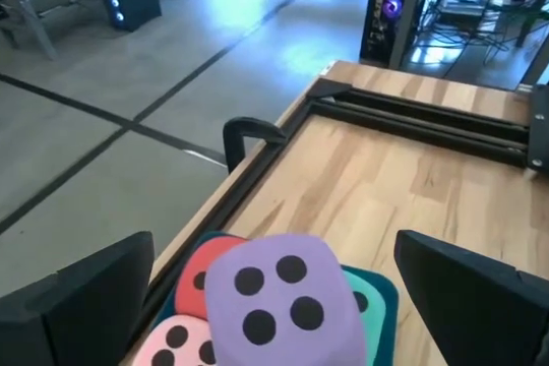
1. Would it be accurate to say the small dice @ (189, 291) is farther from the camera than the purple die @ (282, 305)?
yes
2. The arm nudges the small dice @ (189, 291) directly toward the purple die @ (282, 305). In which image direction does the small dice @ (189, 291) move, left or right?
right
3. Would pulling the purple die @ (282, 305) toward the small dice @ (189, 291) mean dragging it to the right in the image?
no
